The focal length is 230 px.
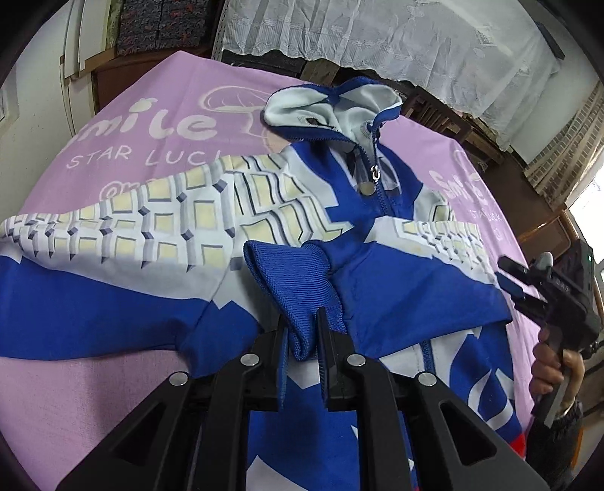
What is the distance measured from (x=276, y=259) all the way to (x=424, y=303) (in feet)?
0.392

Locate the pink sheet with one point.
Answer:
[112,396]

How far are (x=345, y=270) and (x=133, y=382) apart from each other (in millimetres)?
154

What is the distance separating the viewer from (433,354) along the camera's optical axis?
0.157m

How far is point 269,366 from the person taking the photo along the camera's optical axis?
77 mm

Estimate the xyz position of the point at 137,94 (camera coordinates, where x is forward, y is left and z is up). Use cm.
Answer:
(21.6, 25.1, 24.8)

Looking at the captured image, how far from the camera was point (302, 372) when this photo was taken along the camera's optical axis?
0.417 ft

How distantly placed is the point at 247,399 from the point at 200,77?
17.93 inches

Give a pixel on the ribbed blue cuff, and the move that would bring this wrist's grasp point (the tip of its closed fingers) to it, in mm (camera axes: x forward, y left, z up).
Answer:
[291,278], offset (1, 7, 23)

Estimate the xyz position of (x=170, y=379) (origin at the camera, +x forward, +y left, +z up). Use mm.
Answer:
(61, 45, -41)

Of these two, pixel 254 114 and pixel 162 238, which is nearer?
pixel 162 238

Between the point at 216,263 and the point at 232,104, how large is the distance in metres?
0.274

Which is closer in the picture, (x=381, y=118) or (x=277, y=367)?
(x=277, y=367)

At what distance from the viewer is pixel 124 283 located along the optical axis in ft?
0.363

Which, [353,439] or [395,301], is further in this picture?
[395,301]

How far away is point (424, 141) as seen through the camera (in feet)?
1.576

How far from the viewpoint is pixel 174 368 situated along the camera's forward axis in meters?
0.108

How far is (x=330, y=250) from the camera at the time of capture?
162 millimetres

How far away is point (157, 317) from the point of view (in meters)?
0.109
